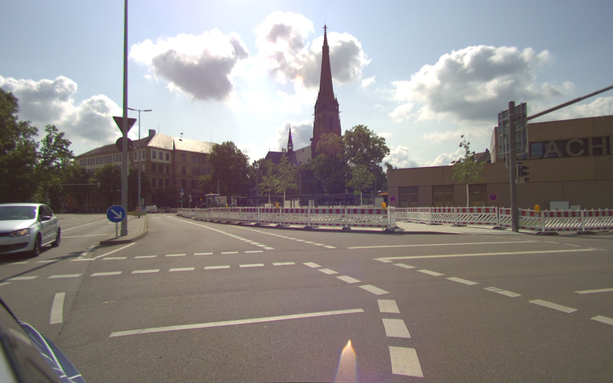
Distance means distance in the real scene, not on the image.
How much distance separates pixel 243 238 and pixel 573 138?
2672 centimetres

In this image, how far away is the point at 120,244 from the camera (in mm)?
10699

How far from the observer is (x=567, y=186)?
2452 cm

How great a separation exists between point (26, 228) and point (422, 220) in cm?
2031

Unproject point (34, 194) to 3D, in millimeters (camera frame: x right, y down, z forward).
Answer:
(-43988, 731, 52371)

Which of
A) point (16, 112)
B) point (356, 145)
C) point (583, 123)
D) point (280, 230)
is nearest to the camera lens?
point (280, 230)

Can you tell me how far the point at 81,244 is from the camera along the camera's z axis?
1120 centimetres

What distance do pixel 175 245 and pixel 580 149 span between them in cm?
2943

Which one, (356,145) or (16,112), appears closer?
(16,112)

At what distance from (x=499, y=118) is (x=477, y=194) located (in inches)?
491

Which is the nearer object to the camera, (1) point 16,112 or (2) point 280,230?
(2) point 280,230

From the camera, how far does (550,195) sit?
25.0 m

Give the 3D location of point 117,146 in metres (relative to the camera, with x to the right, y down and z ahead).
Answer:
(-7.19, -1.67, 12.43)

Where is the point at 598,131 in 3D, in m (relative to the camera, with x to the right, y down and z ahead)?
(22.14, -4.26, 23.74)

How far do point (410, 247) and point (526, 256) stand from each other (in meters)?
2.84

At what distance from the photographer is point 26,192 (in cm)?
4976

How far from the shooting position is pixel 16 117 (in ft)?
164

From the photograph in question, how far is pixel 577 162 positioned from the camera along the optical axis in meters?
24.3

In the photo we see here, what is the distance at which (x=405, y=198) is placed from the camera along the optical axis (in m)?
30.6

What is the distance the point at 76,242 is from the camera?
462 inches

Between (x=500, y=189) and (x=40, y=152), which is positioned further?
(x=40, y=152)

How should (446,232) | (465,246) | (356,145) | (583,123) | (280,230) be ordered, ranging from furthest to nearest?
(356,145) → (583,123) → (280,230) → (446,232) → (465,246)

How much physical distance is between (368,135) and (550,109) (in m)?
64.2
